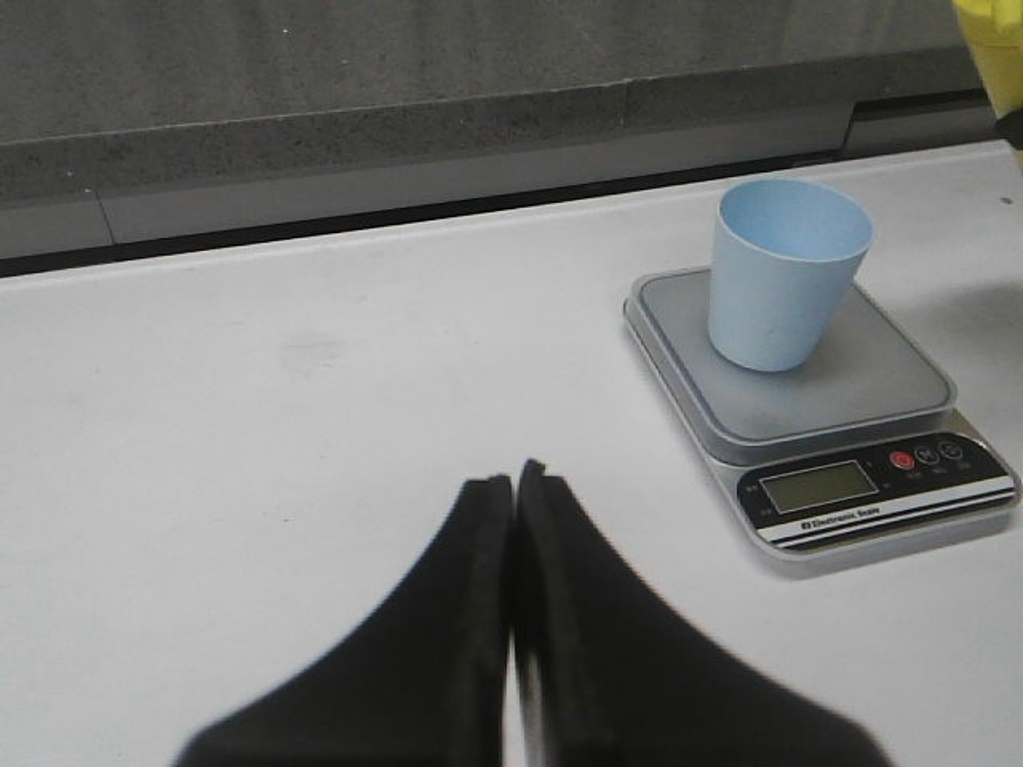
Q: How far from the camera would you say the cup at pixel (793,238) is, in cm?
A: 42.6
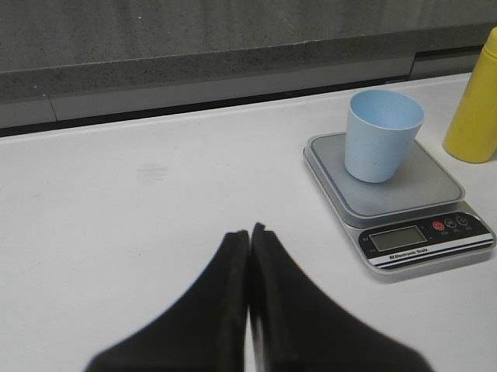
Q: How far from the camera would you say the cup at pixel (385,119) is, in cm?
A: 42.9
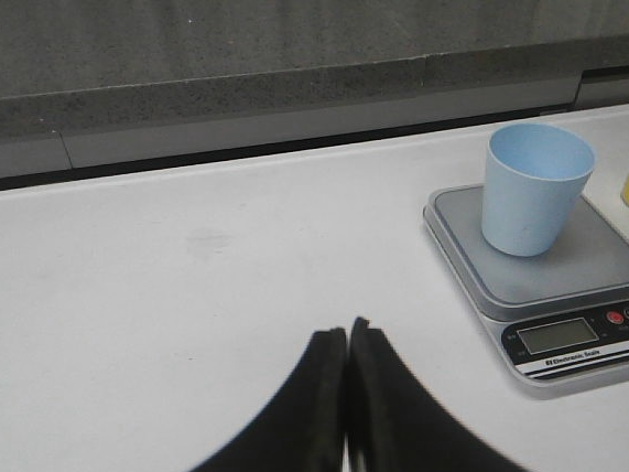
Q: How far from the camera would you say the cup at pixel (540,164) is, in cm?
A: 42.7
